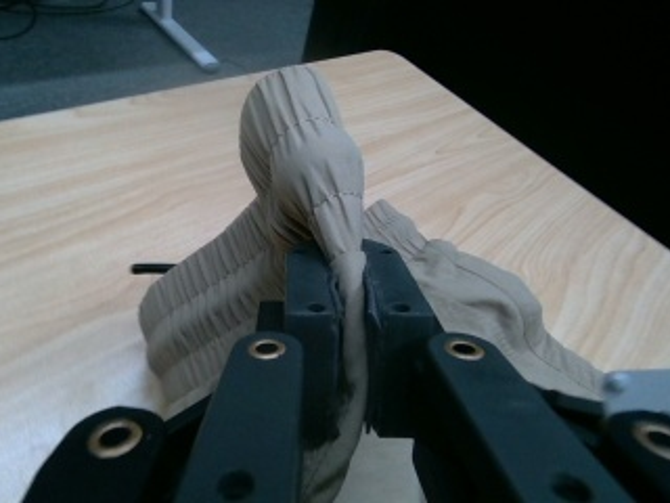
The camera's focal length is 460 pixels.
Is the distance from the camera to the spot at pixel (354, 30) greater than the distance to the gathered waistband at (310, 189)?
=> Yes.
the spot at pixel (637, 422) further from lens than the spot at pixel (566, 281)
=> No.
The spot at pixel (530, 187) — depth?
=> ~465 mm.
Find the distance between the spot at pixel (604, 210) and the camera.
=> ~478 mm.
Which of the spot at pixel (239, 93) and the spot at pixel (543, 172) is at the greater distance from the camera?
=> The spot at pixel (543, 172).
